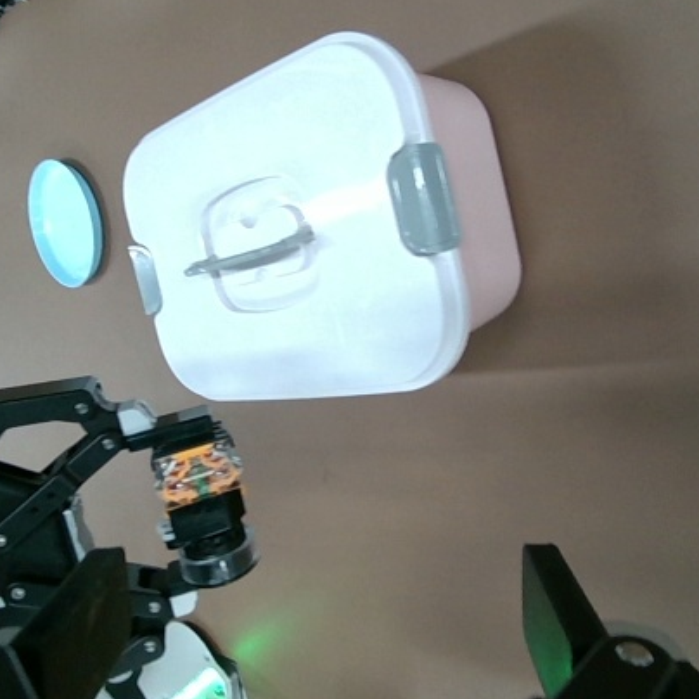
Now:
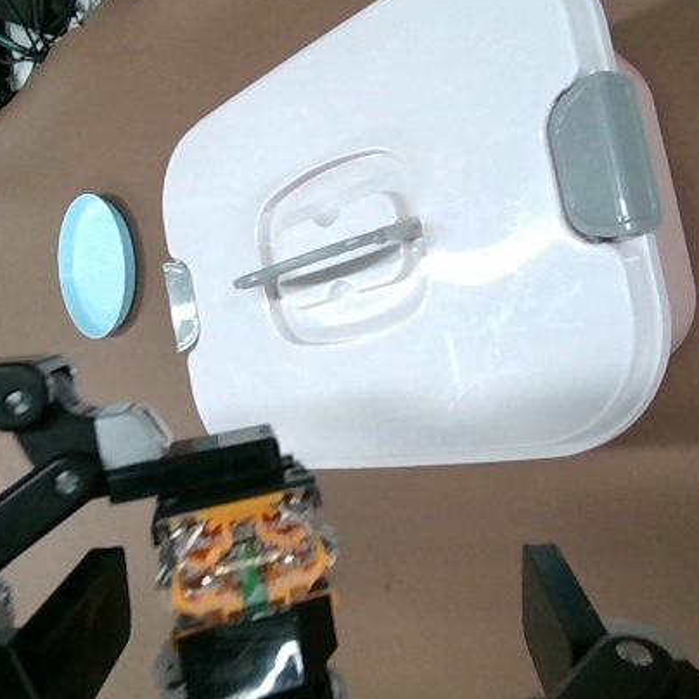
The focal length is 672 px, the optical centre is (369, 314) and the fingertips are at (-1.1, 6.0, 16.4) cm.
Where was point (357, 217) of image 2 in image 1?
[270, 223]
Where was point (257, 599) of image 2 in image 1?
[203, 492]
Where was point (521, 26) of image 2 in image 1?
[367, 103]
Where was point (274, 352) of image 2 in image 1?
[219, 317]
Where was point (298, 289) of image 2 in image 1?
[234, 272]
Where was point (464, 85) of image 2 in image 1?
[335, 138]
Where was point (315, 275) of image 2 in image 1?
[245, 264]
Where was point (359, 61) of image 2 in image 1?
[263, 109]
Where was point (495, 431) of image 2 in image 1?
[369, 374]
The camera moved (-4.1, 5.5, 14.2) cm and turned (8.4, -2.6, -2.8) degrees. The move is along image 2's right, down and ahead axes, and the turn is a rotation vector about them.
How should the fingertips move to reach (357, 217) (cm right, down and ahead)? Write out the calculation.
In image 1: (270, 223)
Lens distortion: small
Without the rotation = (270, 223) rotated by (-8.4, 2.6, 2.8) degrees = (304, 318)
Shift in y = 318 - 217 = 101 px
Pixels from centre = 318 - 314 = 4 px
Depth = (focal length · move down - pixels from centre · move ahead) / shift = (672 · 5.5 - 4 · 14.2) / 101 = (3696 - 56.8) / 101 = 3639.2 / 101 = 36.0 cm
Right of the camera = (x - centre x) · depth / focal length = (357 - 369) · 36.0 / 672 = -0.6 cm
Down from the camera = (y - centre y) · depth / focal length = (217 - 314) · 36.0 / 672 = -5.2 cm
From the fingertips = (right, down, depth) - fingertips = (-0.6, -5.2, 36.0) - (-1.1, 6.0, 16.4) = (0.5, -11.2, 19.6) cm
Is that point where the fingertips would close? no
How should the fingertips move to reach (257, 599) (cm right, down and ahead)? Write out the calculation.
In image 1: (203, 492)
Lens distortion: small
Without the rotation = (203, 492) rotated by (-8.4, 2.6, 2.8) degrees = (216, 592)
Shift in x = 216 - 257 = -41 px
Pixels from centre = 216 - 369 = -153 px
Depth = (focal length · move right - pixels from centre · move ahead) / shift = (672 · (-4.1) - (-153) · 14.2) / (-41) = (-2755.2 - (-2172.6)) / (-41) = -582.6 / (-41) = 14.2 cm
Right of the camera = (x - centre x) · depth / focal length = (257 - 369) · 14.2 / 672 = -2.4 cm
Down from the camera = (y - centre y) · depth / focal length = (599 - 314) · 14.2 / 672 = 6.0 cm
From the fingertips = (right, down, depth) - fingertips = (-2.4, 6.0, 14.2) - (-1.1, 6.0, 16.4) = (-1.3, 0.0, -2.2) cm
Is that point where the fingertips would close? yes
